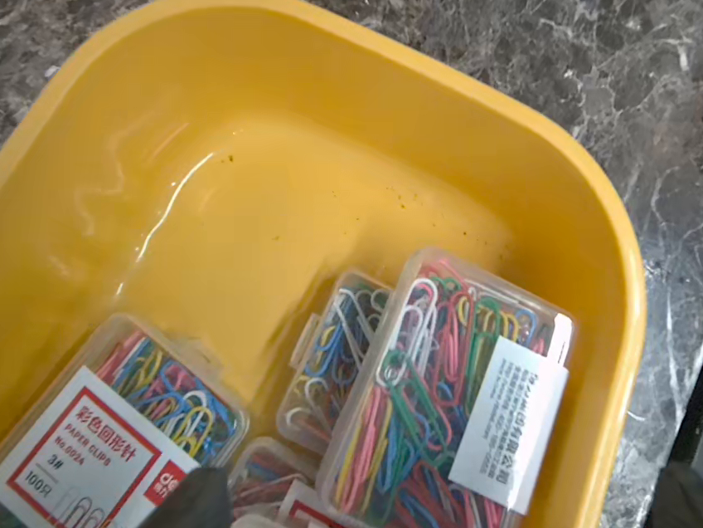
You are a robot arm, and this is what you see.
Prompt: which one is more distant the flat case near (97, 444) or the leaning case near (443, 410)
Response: flat case

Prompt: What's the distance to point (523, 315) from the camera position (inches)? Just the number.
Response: 6.0

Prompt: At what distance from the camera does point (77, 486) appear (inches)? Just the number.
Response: 6.8

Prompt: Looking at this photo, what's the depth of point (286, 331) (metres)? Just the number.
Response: 0.201

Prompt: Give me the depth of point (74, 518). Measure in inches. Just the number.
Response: 6.8

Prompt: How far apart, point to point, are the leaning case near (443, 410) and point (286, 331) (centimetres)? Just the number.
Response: 7.0

